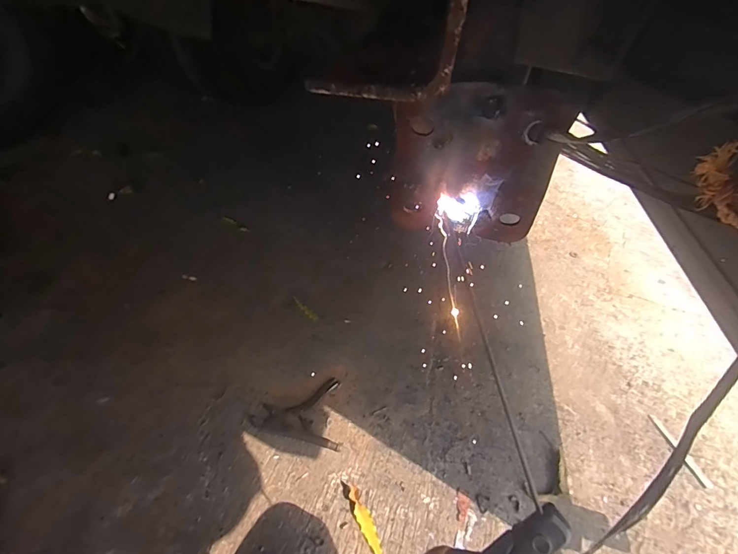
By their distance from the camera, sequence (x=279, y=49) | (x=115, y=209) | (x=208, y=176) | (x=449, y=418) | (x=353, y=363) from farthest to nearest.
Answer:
1. (x=279, y=49)
2. (x=208, y=176)
3. (x=115, y=209)
4. (x=353, y=363)
5. (x=449, y=418)

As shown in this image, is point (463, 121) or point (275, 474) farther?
point (275, 474)

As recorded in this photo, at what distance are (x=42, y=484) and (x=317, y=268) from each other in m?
0.847

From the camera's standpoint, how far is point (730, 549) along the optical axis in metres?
0.809

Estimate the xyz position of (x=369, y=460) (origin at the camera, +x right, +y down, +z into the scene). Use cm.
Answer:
(0.1, 40.5, 86.6)

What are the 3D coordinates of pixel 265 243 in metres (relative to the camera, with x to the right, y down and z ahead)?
(-0.371, -0.121, 1.411)

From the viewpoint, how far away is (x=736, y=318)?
79.8cm

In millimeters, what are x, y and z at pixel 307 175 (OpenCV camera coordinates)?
(-285, -473, 1822)

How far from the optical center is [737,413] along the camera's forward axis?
103.6 cm

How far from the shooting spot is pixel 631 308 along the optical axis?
1.301 meters

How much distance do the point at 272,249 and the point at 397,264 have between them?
44.4cm

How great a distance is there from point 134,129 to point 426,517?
2.007 metres

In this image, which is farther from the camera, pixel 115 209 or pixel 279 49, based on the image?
pixel 279 49

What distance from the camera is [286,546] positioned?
0.727 meters

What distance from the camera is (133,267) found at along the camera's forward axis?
1268 mm

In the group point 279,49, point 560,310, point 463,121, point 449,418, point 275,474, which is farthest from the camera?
point 279,49

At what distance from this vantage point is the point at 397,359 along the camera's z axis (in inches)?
42.74

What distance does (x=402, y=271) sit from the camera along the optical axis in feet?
4.437

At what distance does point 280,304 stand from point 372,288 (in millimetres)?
301

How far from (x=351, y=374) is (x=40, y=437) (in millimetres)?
686

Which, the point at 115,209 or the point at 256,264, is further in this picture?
the point at 115,209

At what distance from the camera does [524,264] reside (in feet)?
4.764

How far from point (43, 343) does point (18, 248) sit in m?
0.455
